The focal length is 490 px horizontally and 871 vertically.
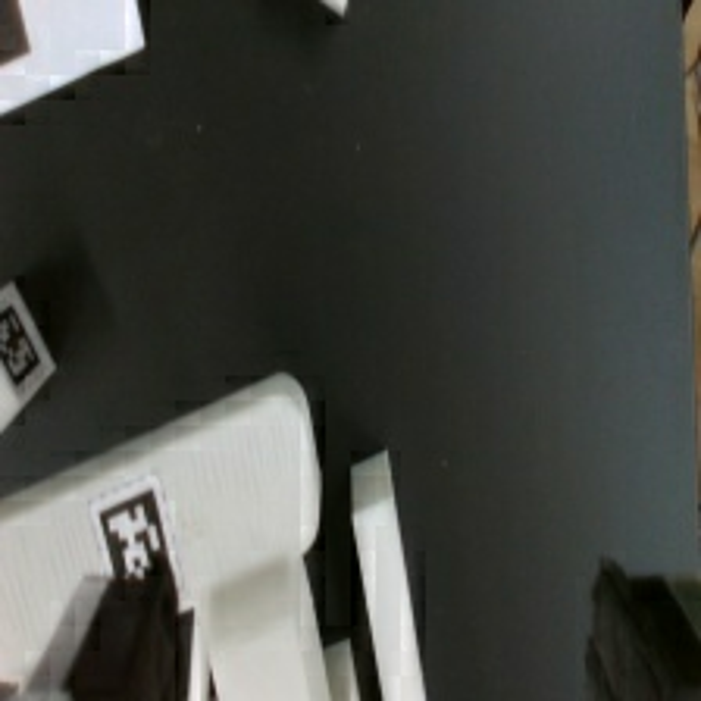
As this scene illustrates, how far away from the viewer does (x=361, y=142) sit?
0.237m

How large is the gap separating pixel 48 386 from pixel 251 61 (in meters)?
0.140

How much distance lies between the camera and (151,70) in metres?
0.228

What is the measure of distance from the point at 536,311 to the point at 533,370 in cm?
1.8

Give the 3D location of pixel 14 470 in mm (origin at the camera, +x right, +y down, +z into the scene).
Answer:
(-179, 37, 259)

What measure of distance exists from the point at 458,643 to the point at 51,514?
0.210 meters

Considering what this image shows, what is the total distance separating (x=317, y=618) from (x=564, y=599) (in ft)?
0.463

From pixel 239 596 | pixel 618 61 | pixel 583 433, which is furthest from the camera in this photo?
pixel 583 433

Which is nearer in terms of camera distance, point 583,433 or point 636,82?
point 636,82

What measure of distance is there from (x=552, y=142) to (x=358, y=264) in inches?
3.92

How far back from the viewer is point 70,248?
0.241 meters

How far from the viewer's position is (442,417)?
0.861 feet

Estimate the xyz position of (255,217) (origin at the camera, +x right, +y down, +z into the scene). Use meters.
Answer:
(-0.049, -0.035, 0.241)

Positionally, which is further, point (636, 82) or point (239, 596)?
point (636, 82)

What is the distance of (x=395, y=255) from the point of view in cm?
24.7

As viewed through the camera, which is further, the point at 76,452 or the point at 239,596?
the point at 76,452

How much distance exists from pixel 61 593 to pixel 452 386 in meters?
0.180

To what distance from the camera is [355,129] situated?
236mm

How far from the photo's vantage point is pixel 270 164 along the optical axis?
0.237 meters

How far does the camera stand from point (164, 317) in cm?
24.8

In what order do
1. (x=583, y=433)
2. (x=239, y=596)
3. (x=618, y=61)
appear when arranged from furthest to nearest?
(x=583, y=433)
(x=618, y=61)
(x=239, y=596)

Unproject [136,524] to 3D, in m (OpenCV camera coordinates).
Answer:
(-0.076, 0.035, 0.172)

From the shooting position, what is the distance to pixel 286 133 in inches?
9.25
